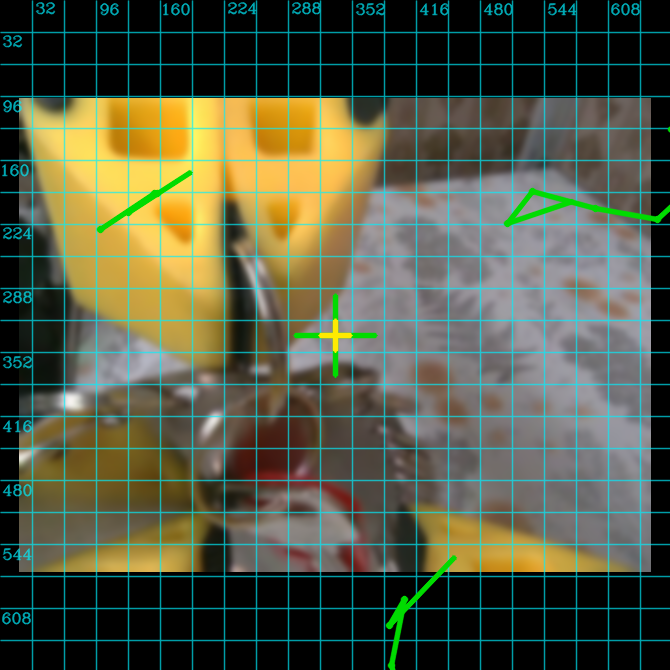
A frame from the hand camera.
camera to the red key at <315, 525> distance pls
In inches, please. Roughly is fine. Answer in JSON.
{"answer_in": 4}

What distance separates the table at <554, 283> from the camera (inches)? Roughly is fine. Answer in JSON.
{"answer_in": 23}

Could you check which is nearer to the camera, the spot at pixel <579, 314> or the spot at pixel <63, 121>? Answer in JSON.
{"answer": "spot at pixel <63, 121>"}

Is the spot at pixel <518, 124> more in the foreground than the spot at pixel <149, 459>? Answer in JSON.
{"answer": false}

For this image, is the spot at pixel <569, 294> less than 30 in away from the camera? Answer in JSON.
{"answer": true}

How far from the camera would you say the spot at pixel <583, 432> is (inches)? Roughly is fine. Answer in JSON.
{"answer_in": 17}

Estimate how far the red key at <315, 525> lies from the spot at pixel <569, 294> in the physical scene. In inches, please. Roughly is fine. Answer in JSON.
{"answer_in": 21}

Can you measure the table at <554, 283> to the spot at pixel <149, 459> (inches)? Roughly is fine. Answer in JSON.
{"answer_in": 23}

